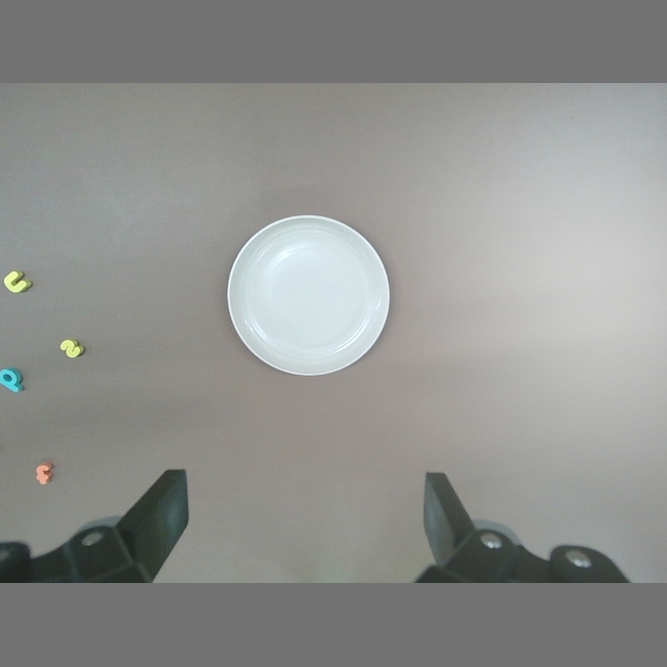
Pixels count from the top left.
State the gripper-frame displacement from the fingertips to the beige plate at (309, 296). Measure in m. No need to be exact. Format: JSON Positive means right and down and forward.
{"right_m": -0.02, "down_m": -0.07, "forward_m": 0.36}
